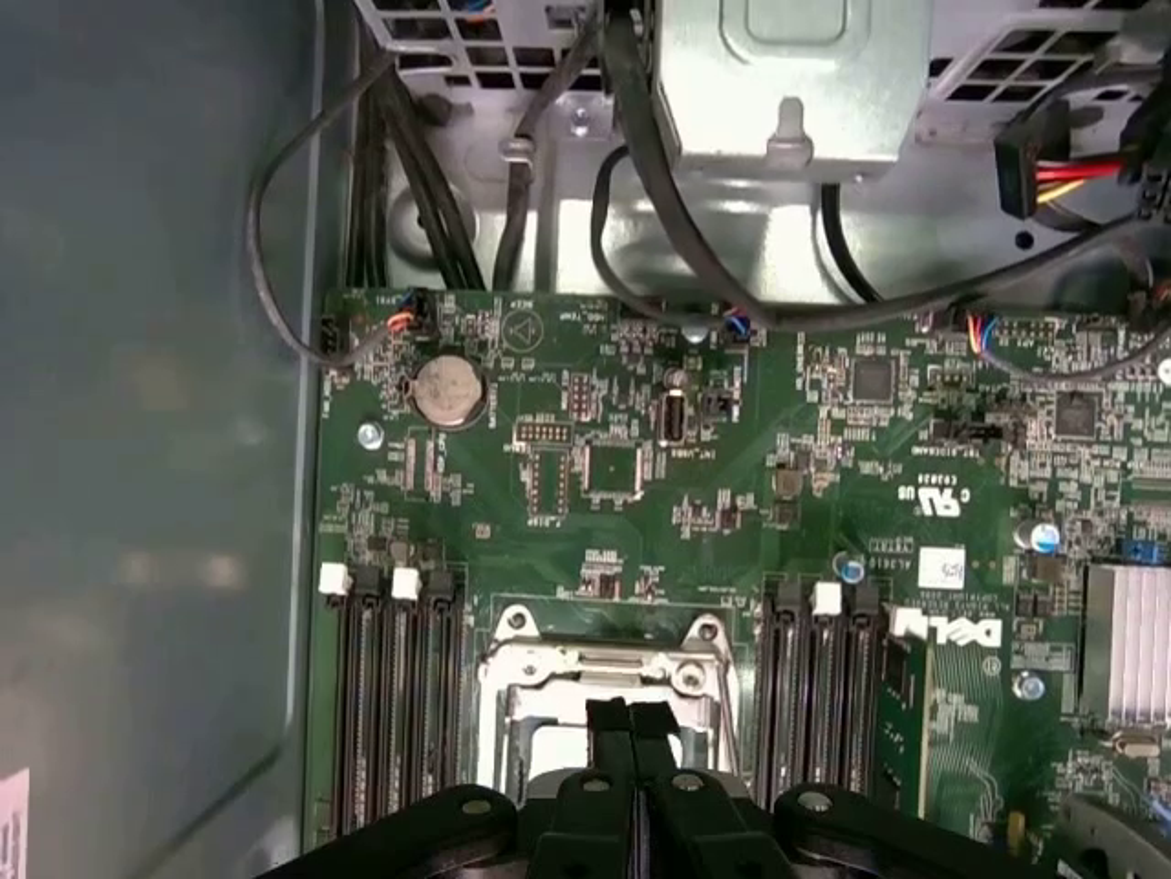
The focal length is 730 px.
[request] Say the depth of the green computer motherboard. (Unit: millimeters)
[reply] 209 mm
